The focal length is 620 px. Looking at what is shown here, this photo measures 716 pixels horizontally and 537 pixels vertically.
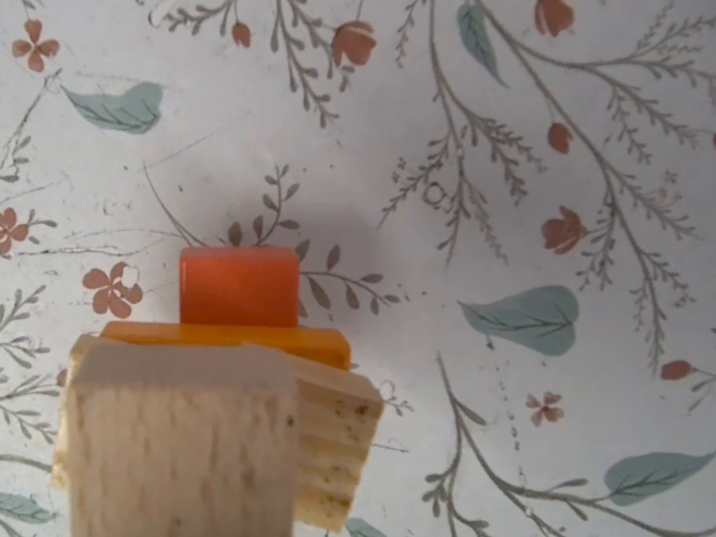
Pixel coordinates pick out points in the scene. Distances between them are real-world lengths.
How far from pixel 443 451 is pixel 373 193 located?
0.077 meters

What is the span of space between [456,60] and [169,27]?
0.079 metres

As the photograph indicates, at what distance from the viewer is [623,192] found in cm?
20.0

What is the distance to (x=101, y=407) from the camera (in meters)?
0.070

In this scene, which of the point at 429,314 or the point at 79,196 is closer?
the point at 79,196

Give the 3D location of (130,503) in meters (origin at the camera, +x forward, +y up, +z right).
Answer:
(0.073, -0.028, -0.028)

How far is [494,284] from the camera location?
0.645ft

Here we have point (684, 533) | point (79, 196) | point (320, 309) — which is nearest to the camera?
point (79, 196)

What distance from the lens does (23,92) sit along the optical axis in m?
0.155

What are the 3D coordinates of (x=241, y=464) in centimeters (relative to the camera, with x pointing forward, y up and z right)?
(7.6, -2.3, -1.5)

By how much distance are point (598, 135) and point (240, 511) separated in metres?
0.155

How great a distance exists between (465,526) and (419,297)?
7.1 centimetres

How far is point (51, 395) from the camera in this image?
0.172 m

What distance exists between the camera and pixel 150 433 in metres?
0.072

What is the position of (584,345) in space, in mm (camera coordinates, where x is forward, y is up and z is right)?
(206, -21, 62)

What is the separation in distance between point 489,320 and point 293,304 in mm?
69

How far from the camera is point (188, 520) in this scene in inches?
2.96

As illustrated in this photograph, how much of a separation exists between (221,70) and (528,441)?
0.138m

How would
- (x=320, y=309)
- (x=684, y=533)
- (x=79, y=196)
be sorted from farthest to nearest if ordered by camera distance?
(x=684, y=533)
(x=320, y=309)
(x=79, y=196)

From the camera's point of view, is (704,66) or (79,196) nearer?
(79,196)

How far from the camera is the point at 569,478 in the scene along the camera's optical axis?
8.40 inches

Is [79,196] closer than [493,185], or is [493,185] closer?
[79,196]

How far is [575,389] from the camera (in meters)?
0.208
